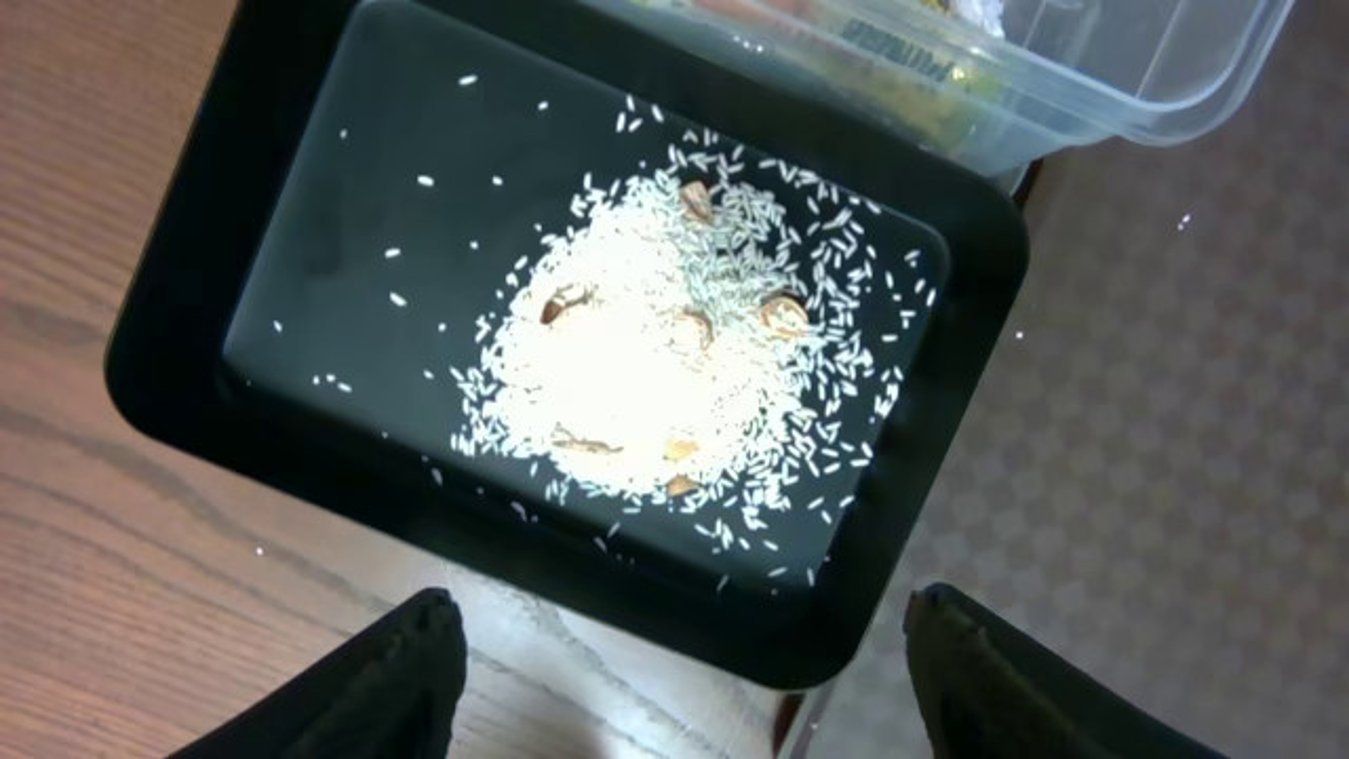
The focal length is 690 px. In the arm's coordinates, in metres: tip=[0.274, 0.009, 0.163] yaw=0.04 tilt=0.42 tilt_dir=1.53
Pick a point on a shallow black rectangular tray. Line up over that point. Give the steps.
Shallow black rectangular tray: at (194, 348)
Where the gripper would land: (659, 453)
Offset right in the picture ≈ -0.173 m
Offset up in the picture ≈ 0.038 m
Picture right, in the arm's axes = (cos(yaw), sin(yaw)) = (cos(0.04), sin(0.04)) = (0.999, 0.040)
Picture up, in the arm's axes = (-sin(yaw), cos(yaw)) = (-0.040, 0.999)
Move = offset right × picture right + offset up × picture up = -0.173 × (0.999, 0.040) + 0.038 × (-0.040, 0.999) = (-0.174, 0.031) m
Goal = tip + move = (0.274, 0.009) + (-0.174, 0.031) = (0.100, 0.040) m
Length of the move = √((-0.174)² + 0.031²) = 0.177 m
Lined up before the move (within 0.02 m)? 0.177 ≥ 0.02, so no
